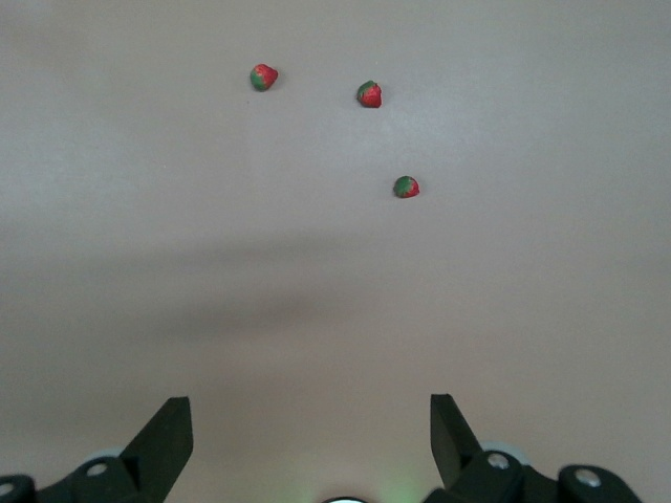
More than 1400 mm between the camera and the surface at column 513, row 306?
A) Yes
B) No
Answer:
B
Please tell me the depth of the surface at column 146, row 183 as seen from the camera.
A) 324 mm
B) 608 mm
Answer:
B
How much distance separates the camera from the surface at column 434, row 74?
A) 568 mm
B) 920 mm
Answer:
A
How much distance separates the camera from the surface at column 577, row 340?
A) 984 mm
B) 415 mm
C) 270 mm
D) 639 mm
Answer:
D
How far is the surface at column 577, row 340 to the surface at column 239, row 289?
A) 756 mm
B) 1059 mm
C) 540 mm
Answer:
C
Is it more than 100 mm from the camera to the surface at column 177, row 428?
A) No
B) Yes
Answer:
B
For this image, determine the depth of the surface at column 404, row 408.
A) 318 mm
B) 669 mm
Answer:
B
